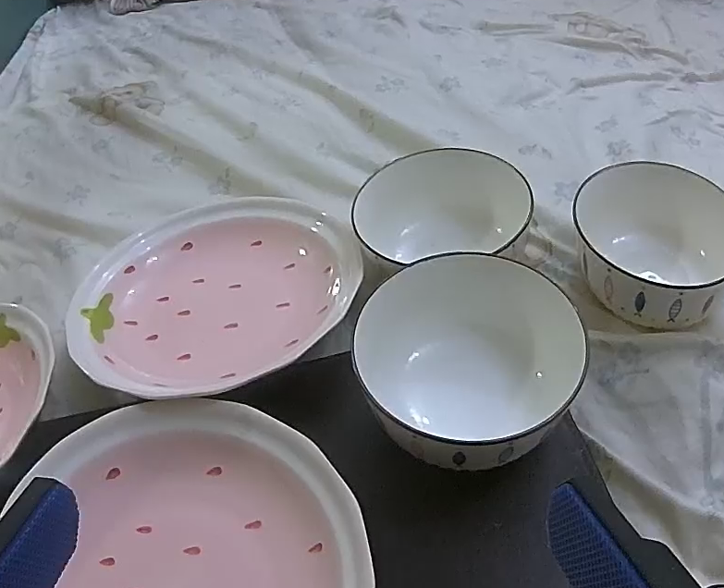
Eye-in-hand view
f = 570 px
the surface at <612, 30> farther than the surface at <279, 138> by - 0.10 m.
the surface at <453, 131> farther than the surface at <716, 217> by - 0.14 m.
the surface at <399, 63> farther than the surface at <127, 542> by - 0.30 m.
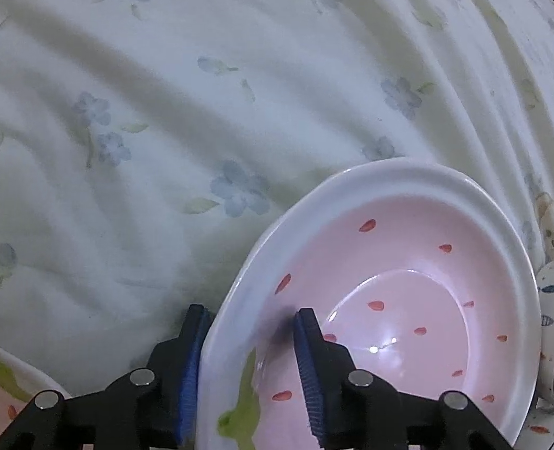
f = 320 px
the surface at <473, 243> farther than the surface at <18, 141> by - 0.06 m.
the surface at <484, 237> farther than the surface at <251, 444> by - 0.05 m.
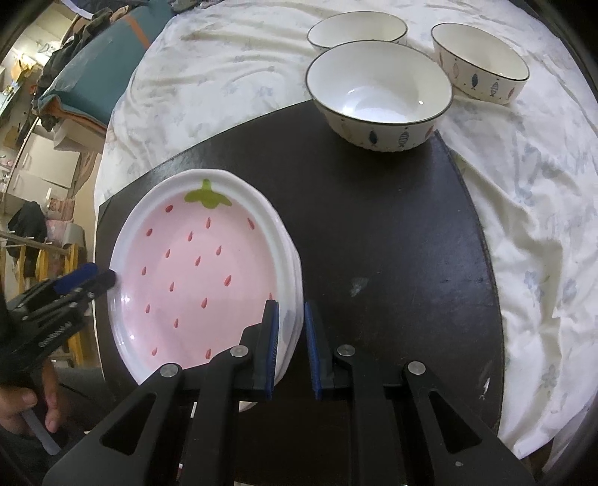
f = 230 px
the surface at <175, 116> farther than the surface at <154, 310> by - 0.09 m.
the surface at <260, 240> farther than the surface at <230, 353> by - 0.07 m.
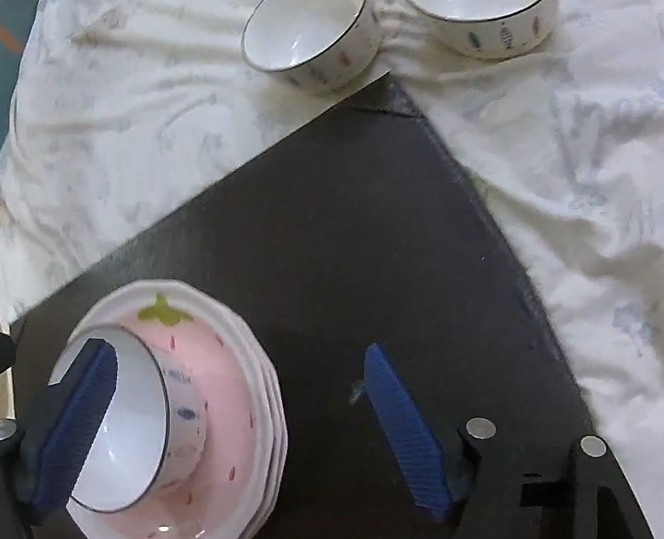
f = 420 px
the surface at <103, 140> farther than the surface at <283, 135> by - 0.10 m.
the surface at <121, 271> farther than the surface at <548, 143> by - 0.12 m.
